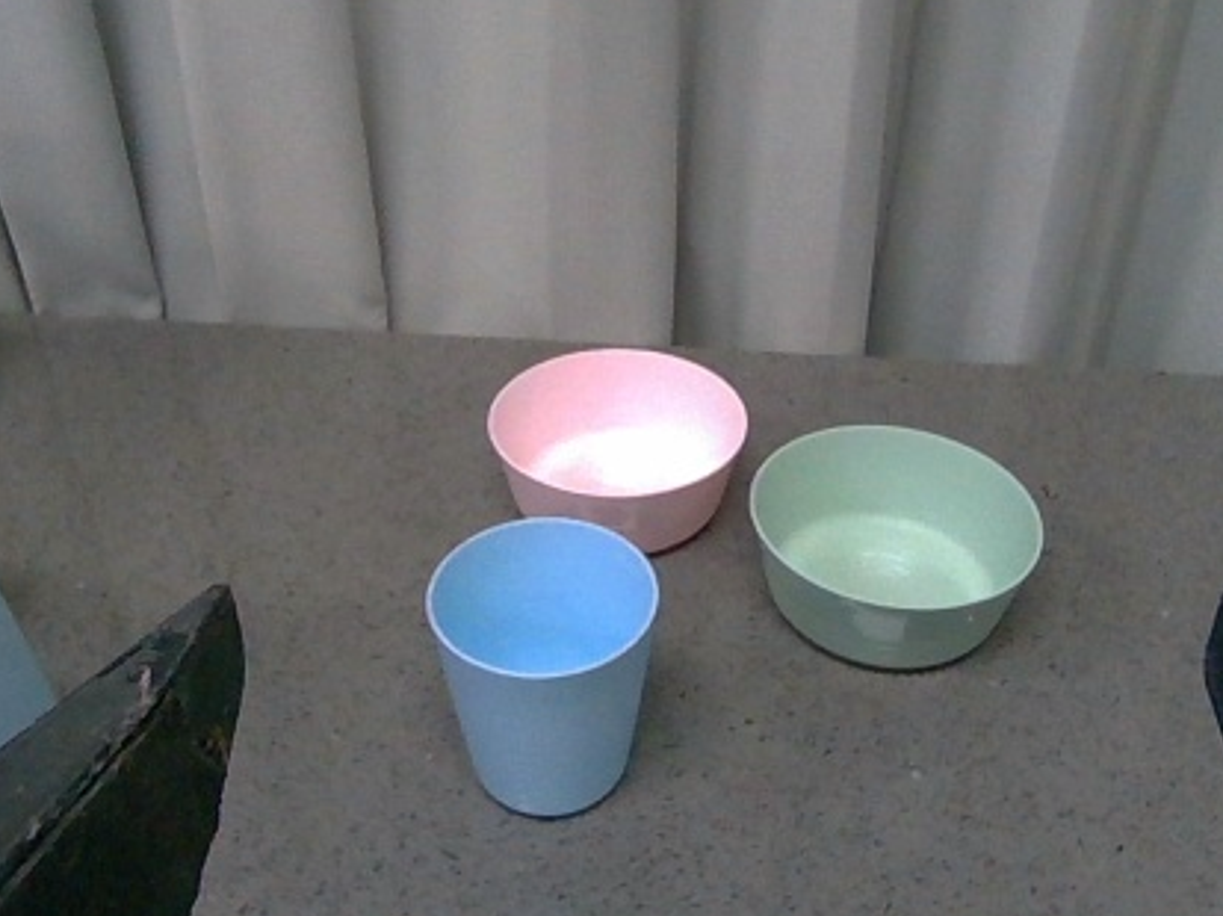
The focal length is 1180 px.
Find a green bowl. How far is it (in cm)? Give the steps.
Location: (902, 539)
Endpoints: (763, 548), (1041, 548)
Span in the image = 1041 - 763 = 278 px
Actual span ≈ 11.6 cm
Distance = focal length × actual span / span in the image = 1180 × 11.6 / 278 = 49.2 cm
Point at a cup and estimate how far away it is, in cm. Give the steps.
Location: (539, 604)
Endpoints: (522, 522), (598, 801)
Span in the image = √((598 - 522)² + (801 - 522)²) = 289 px
Actual span ≈ 10.0 cm
Distance = focal length × actual span / span in the image = 1180 × 10.0 / 289 = 40.8 cm
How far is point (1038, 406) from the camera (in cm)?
63.9
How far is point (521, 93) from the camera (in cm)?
62.0
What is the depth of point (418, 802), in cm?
41.9
